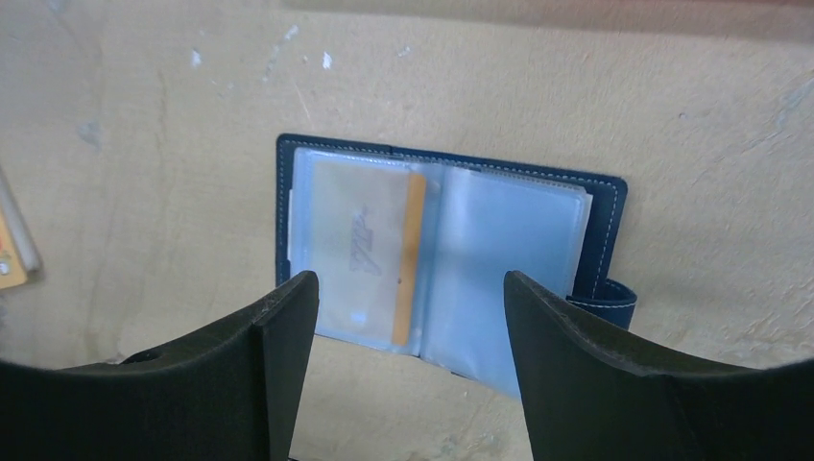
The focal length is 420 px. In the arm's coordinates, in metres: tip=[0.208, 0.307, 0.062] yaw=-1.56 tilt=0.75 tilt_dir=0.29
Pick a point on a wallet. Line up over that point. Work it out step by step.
Wallet: pixel (411, 225)
Spot straight below the gripper: (436, 252)
Gap right in the image ≈ -0.011 m
Gap up in the image ≈ 0.012 m
Image right, in the arm's axes = (cos(yaw), sin(yaw)) = (cos(-1.56), sin(-1.56)) = (0.011, -1.000)
Image up, in the arm's axes = (-sin(yaw), cos(yaw)) = (1.000, 0.011)
Move = gap right × image right + gap up × image up = -0.011 × (0.011, -1.000) + 0.012 × (1.000, 0.011) = (0.012, 0.011) m
New position = tip + move = (0.208, 0.307) + (0.012, 0.011) = (0.220, 0.318) m
Distance to move = √(0.012² + 0.011²) = 0.016 m
Already lined up (within 0.02 m)? 0.016 < 0.02, so yes
